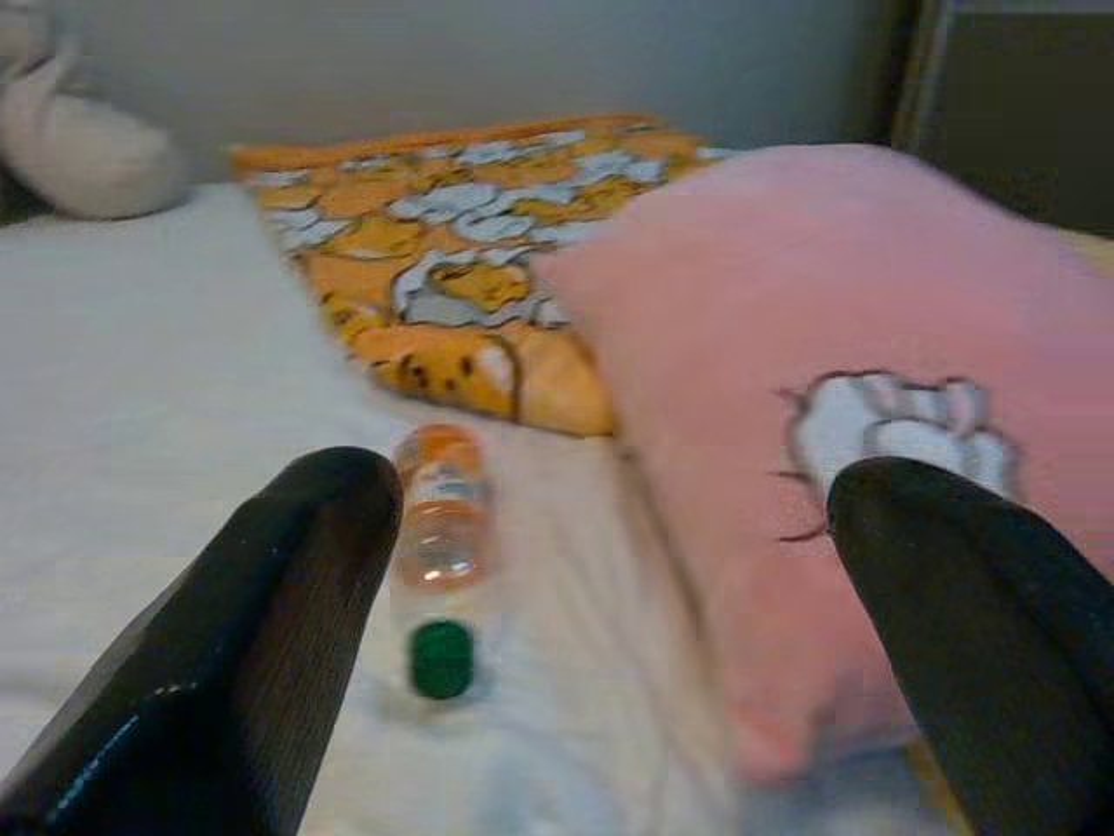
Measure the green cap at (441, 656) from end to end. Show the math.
True span ~ 3.2 cm
Edges: (441, 620), (441, 699)
Apparent span = 699 - 620 = 79 px
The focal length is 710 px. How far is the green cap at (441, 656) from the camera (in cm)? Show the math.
Distance = focal length * true span / apparent span = 710 * 3.2 / 79 = 28.8 cm
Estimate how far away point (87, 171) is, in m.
0.895
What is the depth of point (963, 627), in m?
0.074
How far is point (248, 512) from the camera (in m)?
0.077
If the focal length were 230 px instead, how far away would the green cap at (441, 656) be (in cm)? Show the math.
Distance = focal length * true span / apparent span = 230 * 3.2 / 79 = 9.3 cm
